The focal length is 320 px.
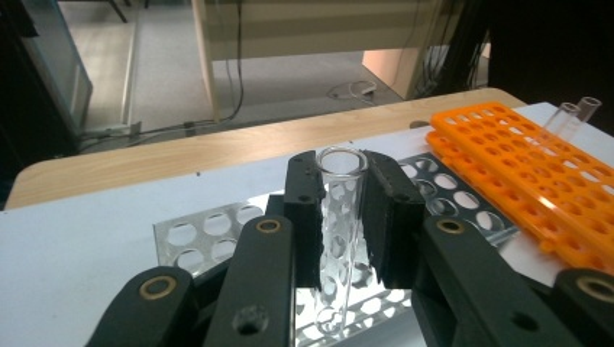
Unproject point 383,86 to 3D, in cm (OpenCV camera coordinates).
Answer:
(48.9, -56.3, 201.5)

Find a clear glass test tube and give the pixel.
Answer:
(336, 239)

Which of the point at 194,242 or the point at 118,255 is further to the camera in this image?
the point at 118,255

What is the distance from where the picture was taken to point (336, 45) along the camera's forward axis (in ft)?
5.020

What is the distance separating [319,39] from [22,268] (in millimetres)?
1442

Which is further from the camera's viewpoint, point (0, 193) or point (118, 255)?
point (0, 193)

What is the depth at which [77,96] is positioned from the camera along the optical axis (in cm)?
151.8

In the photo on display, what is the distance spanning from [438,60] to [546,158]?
1558 mm

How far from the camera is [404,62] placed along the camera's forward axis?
176.3 centimetres

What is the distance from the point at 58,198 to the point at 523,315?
424 millimetres

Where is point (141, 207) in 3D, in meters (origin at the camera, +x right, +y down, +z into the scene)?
(-0.168, 0.034, 0.319)

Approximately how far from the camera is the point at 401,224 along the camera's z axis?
7.9cm

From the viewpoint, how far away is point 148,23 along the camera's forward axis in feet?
9.121

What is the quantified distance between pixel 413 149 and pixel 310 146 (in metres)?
0.139

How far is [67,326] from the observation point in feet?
0.756

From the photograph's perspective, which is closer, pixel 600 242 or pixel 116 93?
pixel 600 242

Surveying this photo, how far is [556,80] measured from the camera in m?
1.072

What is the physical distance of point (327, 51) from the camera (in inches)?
60.86
